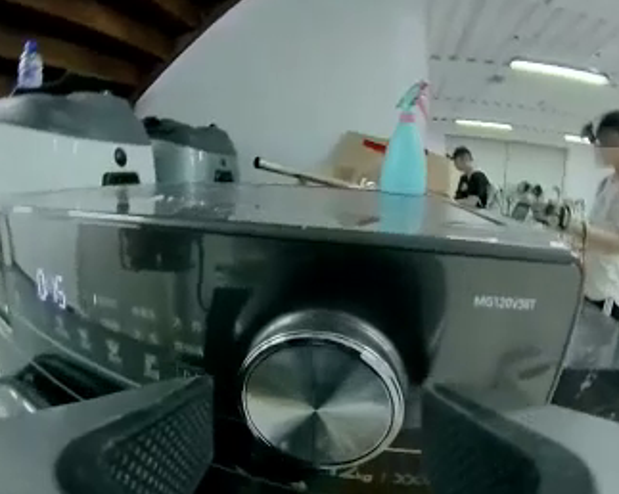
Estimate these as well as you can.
**Question:** How far off is the dial @ 324,391 from whoever took this picture, in m? Digits only.
**Answer:** 0.10

**Question:** Can you tell if the cardboard box @ 359,161 is more than 0.7 metres away from the camera?
**Answer:** yes

**Question:** Need depth of the blue spray bottle @ 405,146 from the camera. Report lengths in m. Digits only.
**Answer:** 0.48

**Question:** How far away does the point at 549,71 sit from the point where this was shot, in m? Digits only.
**Answer:** 2.30

**Question:** how far is it the blue spray bottle @ 405,146 to the dial @ 324,391
Report lengths in m. Digits only.
**Answer:** 0.47

**Question:** Need depth of the point at 257,257 from the camera. Report lengths in m. Digits only.
**Answer:** 0.11

**Question:** From where this photo was taken, how far away is the point at 257,355, in m? Digits only.
**Answer:** 0.10

**Question:** Judging from the image, how far is the point at 106,75 from the cardboard box @ 359,161, in m? Digits only.
**Answer:** 1.57

